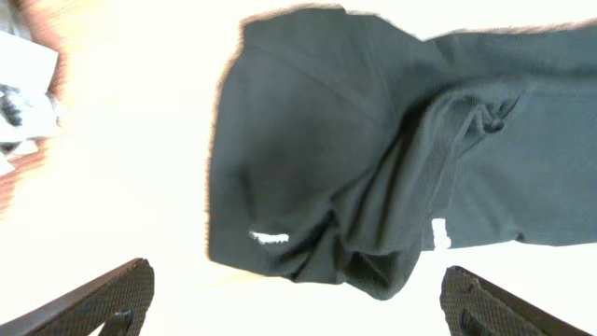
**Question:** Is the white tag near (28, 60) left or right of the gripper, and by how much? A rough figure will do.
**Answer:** Left: 0.22 metres.

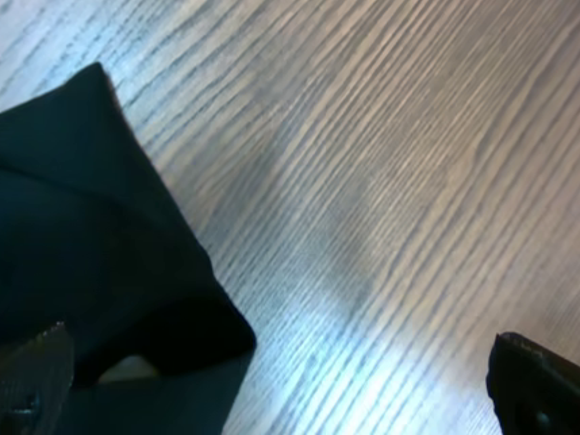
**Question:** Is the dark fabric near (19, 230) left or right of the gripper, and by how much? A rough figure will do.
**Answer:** Left: 0.11 metres.

